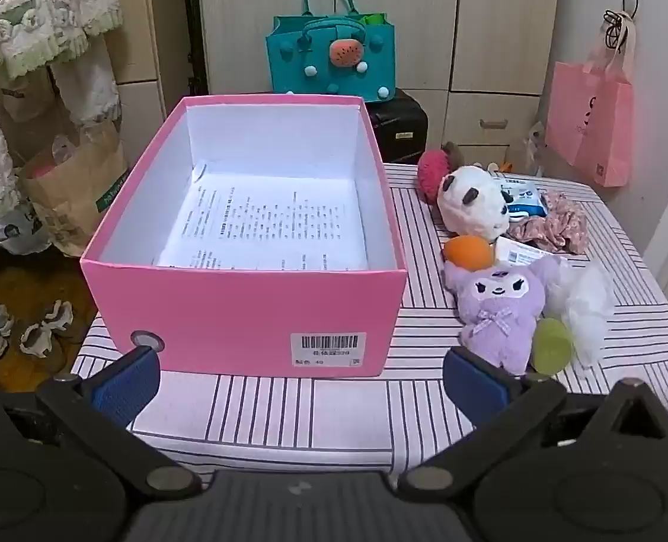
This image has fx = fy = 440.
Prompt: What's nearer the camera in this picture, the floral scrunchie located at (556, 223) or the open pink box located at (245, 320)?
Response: The open pink box.

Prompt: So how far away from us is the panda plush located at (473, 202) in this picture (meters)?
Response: Approximately 0.413 meters.

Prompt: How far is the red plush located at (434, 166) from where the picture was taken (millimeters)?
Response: Approximately 487 millimeters.

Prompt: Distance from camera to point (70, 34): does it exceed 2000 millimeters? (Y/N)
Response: N.

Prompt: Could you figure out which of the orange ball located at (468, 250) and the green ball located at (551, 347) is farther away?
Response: The orange ball.

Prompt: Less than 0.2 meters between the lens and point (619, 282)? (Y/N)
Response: N.

